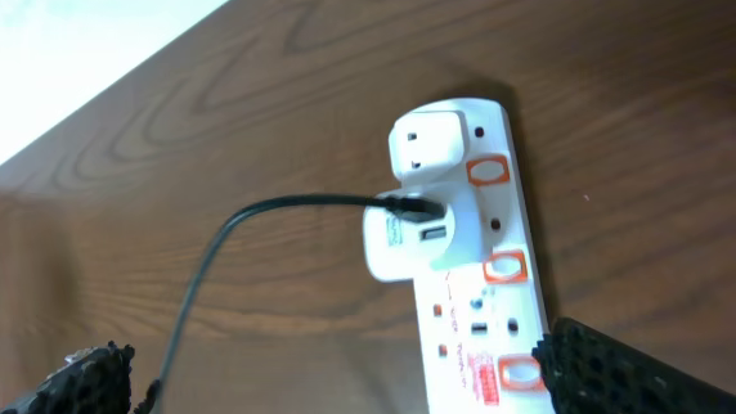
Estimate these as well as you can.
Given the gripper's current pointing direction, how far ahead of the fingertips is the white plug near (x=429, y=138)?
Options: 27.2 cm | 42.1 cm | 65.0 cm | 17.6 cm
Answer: 17.6 cm
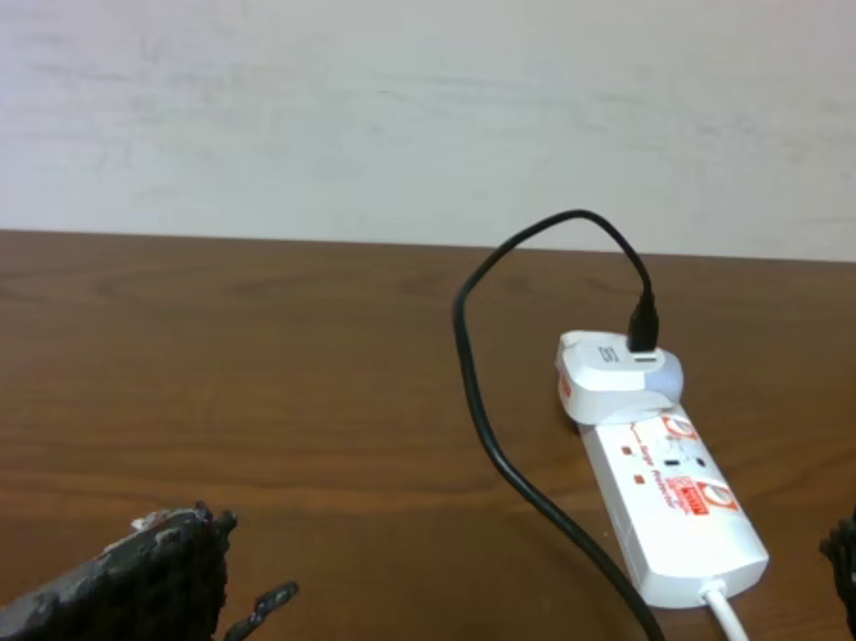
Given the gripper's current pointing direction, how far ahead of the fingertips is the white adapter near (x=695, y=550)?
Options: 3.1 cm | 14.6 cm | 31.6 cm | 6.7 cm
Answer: 14.6 cm
